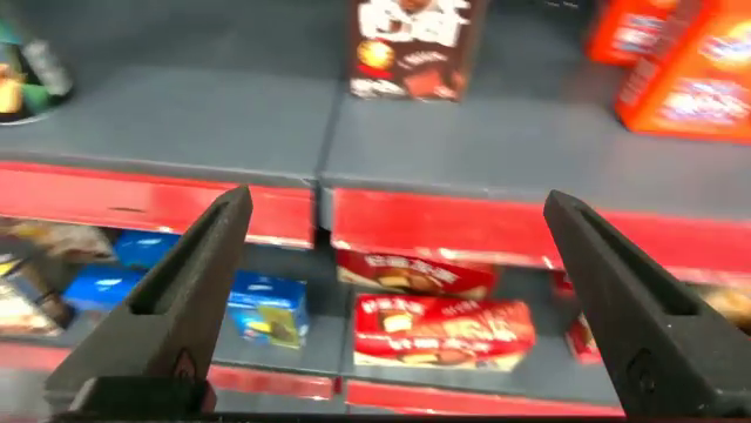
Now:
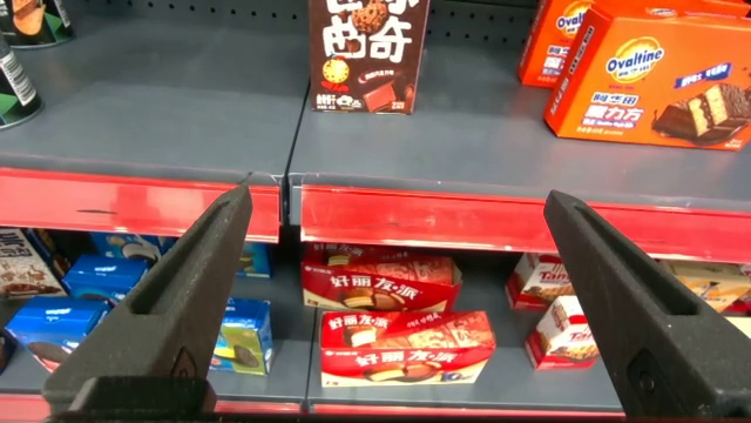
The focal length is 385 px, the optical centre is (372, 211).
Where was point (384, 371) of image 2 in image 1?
[417, 355]
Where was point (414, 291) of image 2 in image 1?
[452, 276]
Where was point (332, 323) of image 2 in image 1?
[366, 306]
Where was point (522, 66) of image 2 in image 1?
[591, 39]
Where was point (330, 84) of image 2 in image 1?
[369, 68]
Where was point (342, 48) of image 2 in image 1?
[382, 29]
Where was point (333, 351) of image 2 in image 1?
[366, 335]
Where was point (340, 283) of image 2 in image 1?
[376, 263]
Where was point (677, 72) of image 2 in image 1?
out of view
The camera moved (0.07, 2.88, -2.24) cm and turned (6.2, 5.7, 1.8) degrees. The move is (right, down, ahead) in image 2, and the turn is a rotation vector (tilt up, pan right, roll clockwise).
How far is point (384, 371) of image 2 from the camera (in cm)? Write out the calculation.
Same point in image 1: (417, 355)
Lens distortion: small
Corrected for the turn = (417, 355) rotated by (-6.2, -5.7, -1.8) degrees = (385, 402)
Disparity in y = 402 - 371 = 31 px
Pixels from centre = 402 - 211 = 191 px
Depth = (focal length * move down - pixels from centre * move ahead) / disparity = (385 * 2.88 - 191 * (-2.24)) / 31 = (1108.8 - (-427.84)) / 31 = 1536.64 / 31 = 49.6 cm
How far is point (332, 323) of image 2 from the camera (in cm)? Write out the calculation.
Same point in image 1: (366, 306)
Lens distortion: small
Corrected for the turn = (366, 306) rotated by (-6.2, -5.7, -1.8) degrees = (330, 353)
Disparity in y = 353 - 323 = 30 px
Pixels from centre = 353 - 211 = 142 px
Depth = (focal length * move down - pixels from centre * move ahead) / disparity = (385 * 2.88 - 142 * (-2.24)) / 30 = (1108.8 - (-318.08)) / 30 = 1426.88 / 30 = 47.6 cm
